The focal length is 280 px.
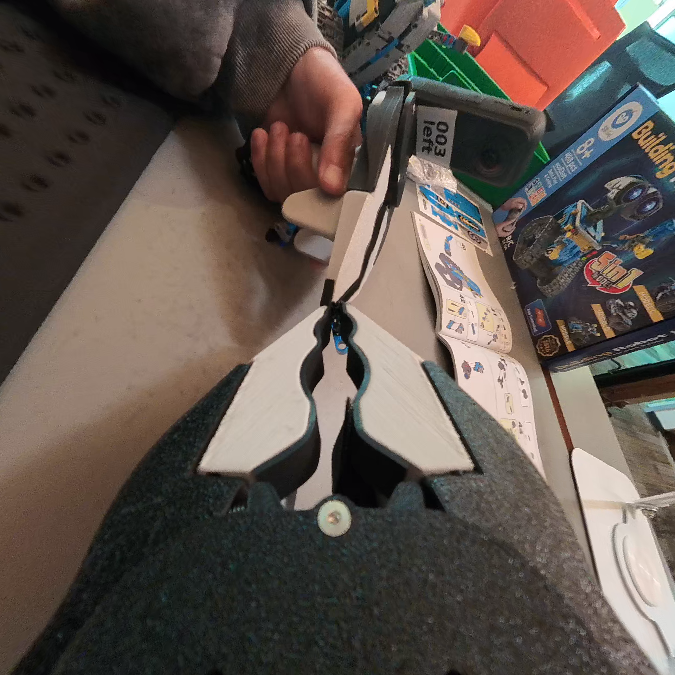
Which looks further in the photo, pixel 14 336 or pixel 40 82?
pixel 40 82

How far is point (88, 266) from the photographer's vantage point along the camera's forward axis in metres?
0.16

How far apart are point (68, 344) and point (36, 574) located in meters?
0.09

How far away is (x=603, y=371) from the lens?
5.682 ft

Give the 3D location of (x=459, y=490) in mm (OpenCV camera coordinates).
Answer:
(26, 32, 60)

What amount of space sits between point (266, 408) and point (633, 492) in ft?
1.84

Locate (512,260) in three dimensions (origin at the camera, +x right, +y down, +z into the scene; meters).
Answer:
(0.299, -0.132, 0.486)

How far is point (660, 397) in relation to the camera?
1.61m

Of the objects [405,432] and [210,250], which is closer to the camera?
[405,432]

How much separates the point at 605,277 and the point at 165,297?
0.48 m

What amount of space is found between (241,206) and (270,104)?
0.07 meters

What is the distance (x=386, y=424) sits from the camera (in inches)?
2.91

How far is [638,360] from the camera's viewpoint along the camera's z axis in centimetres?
158.9

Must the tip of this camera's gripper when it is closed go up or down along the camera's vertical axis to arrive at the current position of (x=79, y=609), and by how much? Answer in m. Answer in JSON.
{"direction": "down", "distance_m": 0.058}

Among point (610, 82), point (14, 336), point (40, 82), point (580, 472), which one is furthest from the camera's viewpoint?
point (610, 82)

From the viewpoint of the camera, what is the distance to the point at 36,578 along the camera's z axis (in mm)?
106

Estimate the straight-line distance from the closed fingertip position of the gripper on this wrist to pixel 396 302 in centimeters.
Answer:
15.1

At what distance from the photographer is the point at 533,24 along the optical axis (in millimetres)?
495

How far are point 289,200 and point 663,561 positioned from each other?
0.60 metres

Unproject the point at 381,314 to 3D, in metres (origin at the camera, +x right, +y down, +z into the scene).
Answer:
(0.042, -0.022, 0.270)

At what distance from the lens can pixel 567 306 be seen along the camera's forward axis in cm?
38.7

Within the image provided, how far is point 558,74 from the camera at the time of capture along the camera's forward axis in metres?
0.57

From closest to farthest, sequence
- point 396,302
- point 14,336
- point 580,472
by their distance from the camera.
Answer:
point 14,336
point 396,302
point 580,472

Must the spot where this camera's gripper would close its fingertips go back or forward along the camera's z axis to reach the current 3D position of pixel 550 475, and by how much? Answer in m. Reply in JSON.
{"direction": "forward", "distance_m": 0.158}

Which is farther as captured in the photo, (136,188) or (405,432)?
(136,188)

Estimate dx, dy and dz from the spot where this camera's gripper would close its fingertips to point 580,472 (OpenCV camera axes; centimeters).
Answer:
(29.2, 17.7, 18.7)

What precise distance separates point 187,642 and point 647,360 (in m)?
2.38
